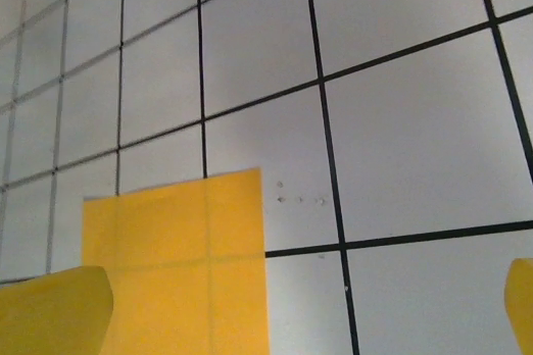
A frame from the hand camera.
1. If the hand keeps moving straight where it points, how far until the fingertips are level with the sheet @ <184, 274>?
about 13.9 cm
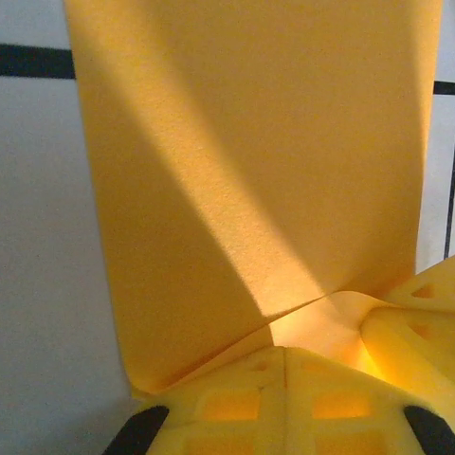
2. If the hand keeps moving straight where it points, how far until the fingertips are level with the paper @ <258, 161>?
about 0.7 cm
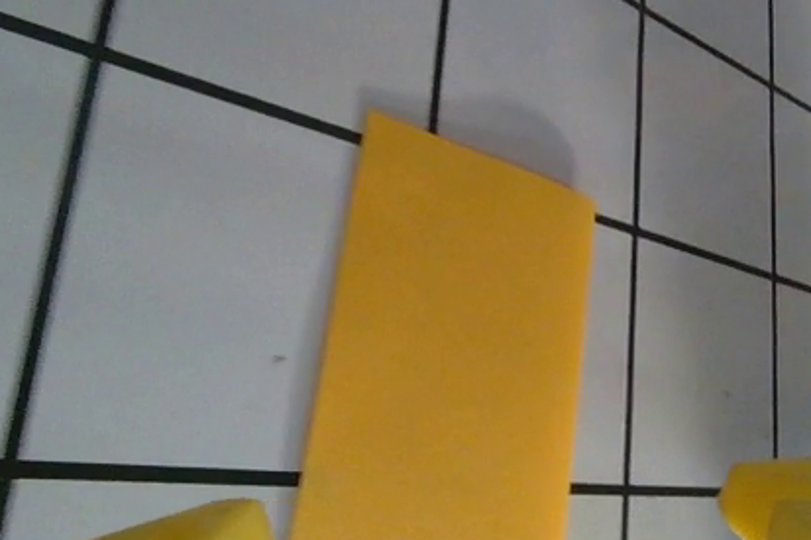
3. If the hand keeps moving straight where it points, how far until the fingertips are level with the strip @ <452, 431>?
about 12.4 cm
